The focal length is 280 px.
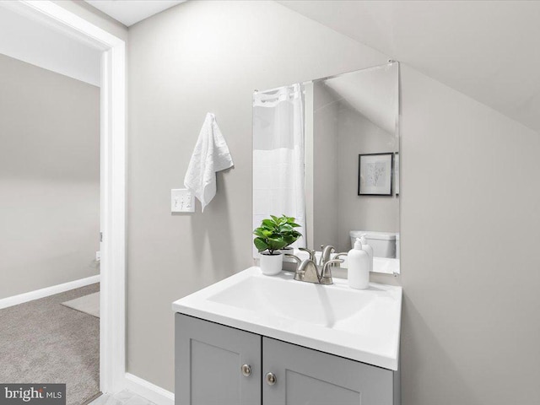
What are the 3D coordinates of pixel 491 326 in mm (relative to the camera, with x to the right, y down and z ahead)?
(754, 421, 963)

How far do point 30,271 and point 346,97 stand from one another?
3843 millimetres

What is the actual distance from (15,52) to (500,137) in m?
4.12

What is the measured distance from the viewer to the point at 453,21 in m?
0.60

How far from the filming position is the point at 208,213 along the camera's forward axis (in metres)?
1.54

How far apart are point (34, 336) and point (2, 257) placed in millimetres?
1143

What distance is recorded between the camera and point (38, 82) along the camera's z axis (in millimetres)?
3250

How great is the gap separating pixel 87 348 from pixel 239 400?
1.99 metres

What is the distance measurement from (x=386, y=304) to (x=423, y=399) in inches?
16.9

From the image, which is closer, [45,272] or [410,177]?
[410,177]

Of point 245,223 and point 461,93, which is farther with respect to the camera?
point 245,223

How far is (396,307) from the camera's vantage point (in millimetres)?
911

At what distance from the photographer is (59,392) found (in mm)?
1714

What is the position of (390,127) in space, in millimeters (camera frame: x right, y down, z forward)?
(465, -289, 1096)

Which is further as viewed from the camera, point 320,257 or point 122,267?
point 122,267

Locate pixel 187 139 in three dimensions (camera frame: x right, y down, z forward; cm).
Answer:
(-47, -36, 161)

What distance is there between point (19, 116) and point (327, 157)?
11.8ft

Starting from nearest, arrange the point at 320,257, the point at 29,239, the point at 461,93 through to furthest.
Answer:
the point at 461,93, the point at 320,257, the point at 29,239

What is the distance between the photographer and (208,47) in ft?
5.03

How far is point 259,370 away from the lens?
791 millimetres

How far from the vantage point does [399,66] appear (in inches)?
42.6

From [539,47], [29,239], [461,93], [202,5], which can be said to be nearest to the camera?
[539,47]

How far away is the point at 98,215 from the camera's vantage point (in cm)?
391
